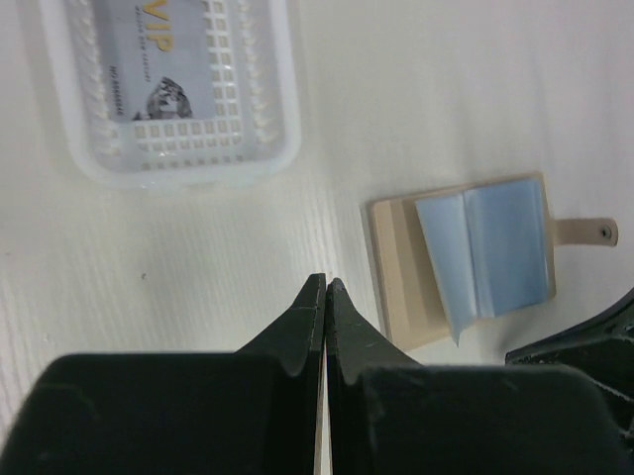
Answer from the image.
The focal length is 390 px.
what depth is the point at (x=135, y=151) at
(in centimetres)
20.9 centimetres.
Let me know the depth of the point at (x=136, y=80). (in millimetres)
206 millimetres.
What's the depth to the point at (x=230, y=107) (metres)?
0.225 metres.
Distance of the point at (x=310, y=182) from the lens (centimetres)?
24.5 centimetres.
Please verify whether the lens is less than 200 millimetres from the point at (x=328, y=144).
No.
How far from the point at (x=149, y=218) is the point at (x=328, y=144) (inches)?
4.6 inches.
